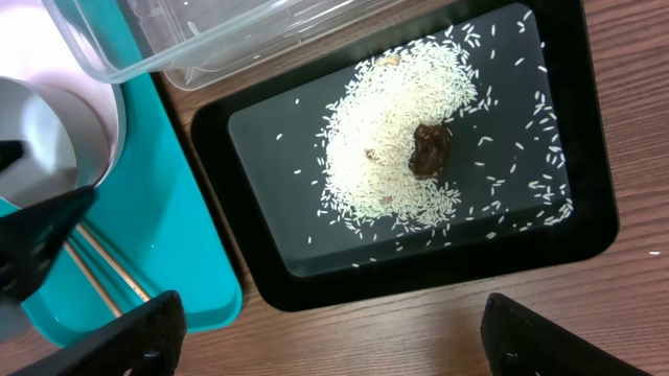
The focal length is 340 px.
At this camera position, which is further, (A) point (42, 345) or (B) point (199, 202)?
(A) point (42, 345)

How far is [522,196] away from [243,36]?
0.822 ft

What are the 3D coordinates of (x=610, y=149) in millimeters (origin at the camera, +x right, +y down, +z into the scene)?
(199, -26, 239)

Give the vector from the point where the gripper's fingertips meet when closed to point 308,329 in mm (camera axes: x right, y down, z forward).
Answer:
(-23, 111, 250)

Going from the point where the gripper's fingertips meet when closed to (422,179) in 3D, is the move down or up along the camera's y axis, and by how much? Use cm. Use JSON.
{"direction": "up", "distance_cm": 4.1}

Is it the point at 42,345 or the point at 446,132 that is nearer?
the point at 446,132

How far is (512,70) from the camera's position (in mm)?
237

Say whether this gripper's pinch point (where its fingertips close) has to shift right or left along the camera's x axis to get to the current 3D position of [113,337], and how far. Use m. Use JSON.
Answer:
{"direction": "left", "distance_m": 0.043}

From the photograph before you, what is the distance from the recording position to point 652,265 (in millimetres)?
255

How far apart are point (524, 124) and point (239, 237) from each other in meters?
0.241

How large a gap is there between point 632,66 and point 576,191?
0.295 ft

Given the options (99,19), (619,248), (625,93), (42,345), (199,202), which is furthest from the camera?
(42,345)

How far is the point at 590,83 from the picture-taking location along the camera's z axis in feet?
0.692

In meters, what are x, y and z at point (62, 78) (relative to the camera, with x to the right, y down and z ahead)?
(-0.252, -0.101, 0.314)

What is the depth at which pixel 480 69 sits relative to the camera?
240 millimetres

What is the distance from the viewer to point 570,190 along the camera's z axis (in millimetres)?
253

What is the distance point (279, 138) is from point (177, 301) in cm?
20.9

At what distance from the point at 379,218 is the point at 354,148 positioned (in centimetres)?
6.4

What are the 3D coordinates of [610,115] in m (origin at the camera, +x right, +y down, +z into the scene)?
(0.194, -0.049, 0.233)

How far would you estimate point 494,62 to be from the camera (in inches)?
9.34

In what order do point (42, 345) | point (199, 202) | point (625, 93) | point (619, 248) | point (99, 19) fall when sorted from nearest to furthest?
point (99, 19), point (625, 93), point (619, 248), point (199, 202), point (42, 345)

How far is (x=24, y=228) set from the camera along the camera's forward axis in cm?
21.7

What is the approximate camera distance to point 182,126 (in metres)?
0.308

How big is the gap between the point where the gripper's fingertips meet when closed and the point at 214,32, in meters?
0.151

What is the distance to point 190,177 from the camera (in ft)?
1.025

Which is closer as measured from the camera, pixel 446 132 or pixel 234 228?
pixel 446 132
